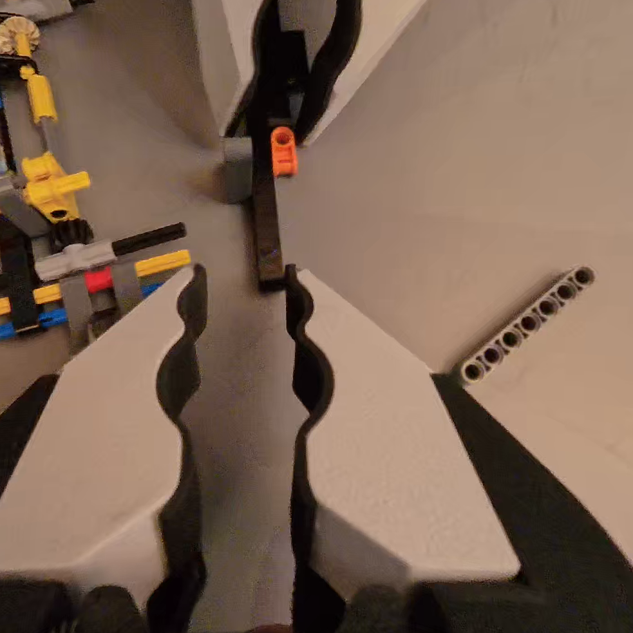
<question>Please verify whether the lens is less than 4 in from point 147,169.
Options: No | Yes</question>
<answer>No</answer>
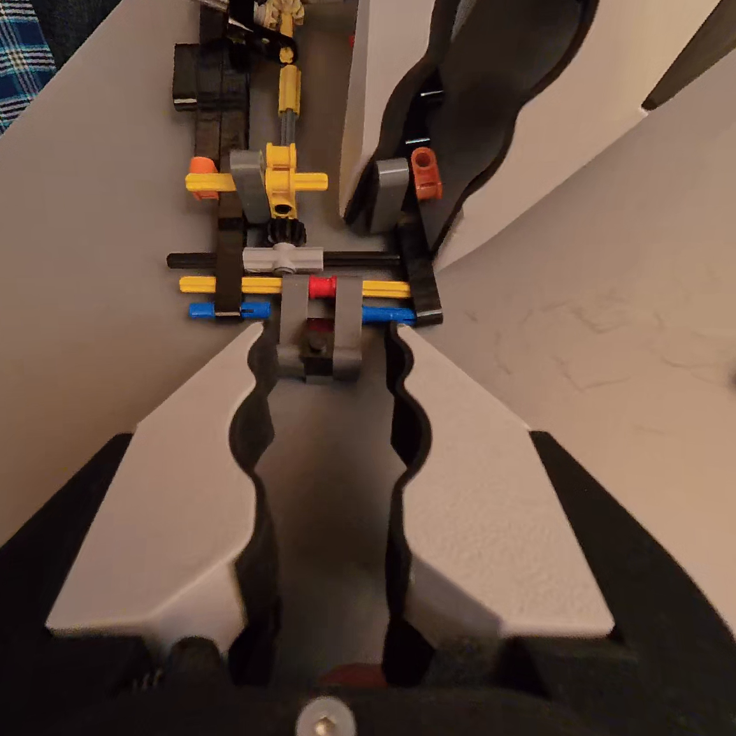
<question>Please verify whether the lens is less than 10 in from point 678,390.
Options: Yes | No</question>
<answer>Yes</answer>
